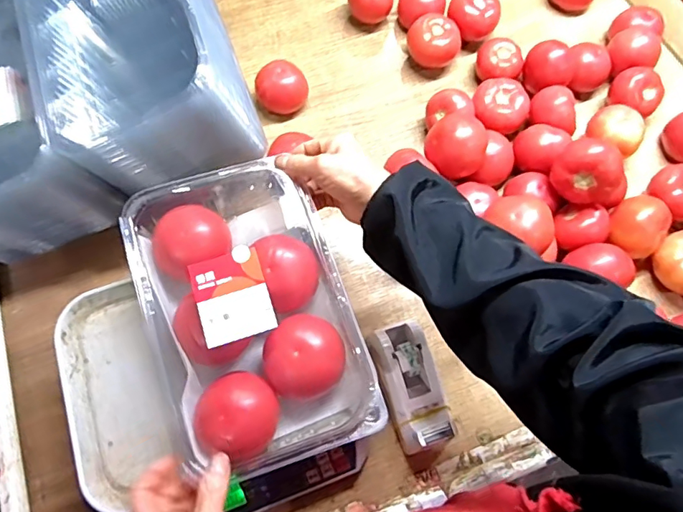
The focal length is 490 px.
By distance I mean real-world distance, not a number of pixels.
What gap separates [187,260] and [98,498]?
22.4 cm

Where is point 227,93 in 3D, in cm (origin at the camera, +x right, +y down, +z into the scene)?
(-11.3, -16.1, 48.3)

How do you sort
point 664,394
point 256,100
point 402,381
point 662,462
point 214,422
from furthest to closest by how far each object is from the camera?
point 256,100 → point 402,381 → point 214,422 → point 664,394 → point 662,462

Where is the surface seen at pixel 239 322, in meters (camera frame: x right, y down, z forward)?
(-0.087, 0.057, 0.416)

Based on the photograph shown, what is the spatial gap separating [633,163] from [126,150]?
0.766 metres

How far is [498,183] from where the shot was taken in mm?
648

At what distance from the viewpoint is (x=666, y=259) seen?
599mm

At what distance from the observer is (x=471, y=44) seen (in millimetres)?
754

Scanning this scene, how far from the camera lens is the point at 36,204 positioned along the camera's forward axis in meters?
0.533

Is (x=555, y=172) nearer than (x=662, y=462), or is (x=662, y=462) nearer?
(x=662, y=462)

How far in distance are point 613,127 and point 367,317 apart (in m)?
0.422

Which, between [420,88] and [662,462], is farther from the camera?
[420,88]

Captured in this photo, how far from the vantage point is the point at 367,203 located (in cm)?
43.4

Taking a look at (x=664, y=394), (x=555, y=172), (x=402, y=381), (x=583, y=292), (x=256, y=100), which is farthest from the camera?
(x=256, y=100)

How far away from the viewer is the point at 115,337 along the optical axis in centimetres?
49.5

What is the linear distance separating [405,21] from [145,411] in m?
0.650

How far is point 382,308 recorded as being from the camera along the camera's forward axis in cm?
61.6

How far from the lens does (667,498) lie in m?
0.222

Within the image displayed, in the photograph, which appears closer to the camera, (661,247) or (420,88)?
(661,247)

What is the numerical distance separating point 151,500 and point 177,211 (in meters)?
0.254

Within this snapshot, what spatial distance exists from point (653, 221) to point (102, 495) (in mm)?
662

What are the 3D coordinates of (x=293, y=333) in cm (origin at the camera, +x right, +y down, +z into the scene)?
(-4.4, 7.0, 44.1)

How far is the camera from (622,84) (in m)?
0.680
